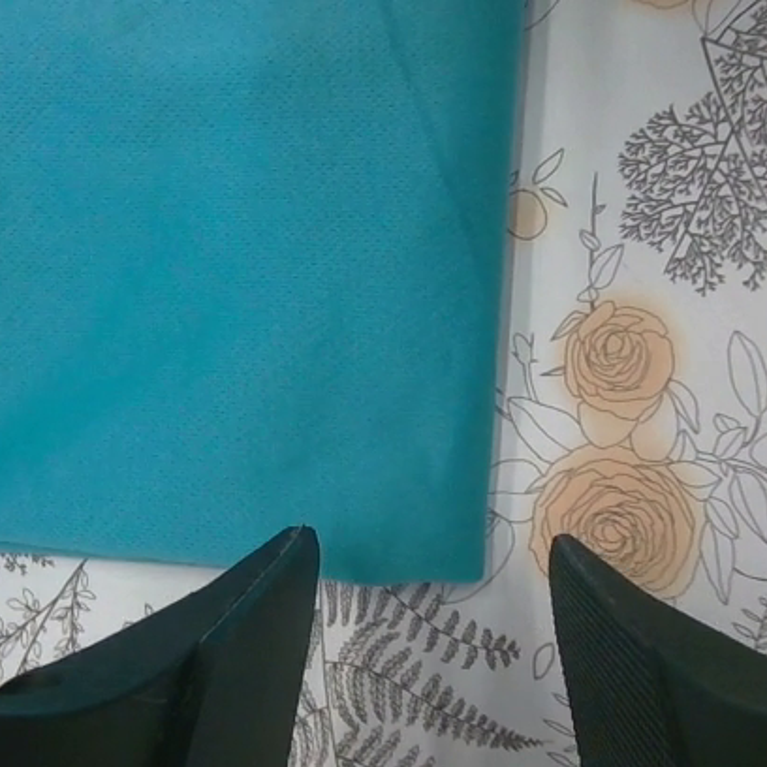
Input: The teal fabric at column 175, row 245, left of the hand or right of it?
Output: left
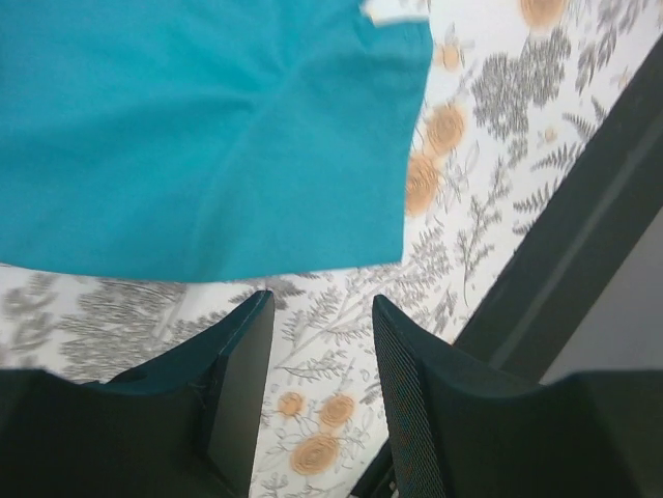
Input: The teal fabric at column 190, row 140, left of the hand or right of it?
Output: left
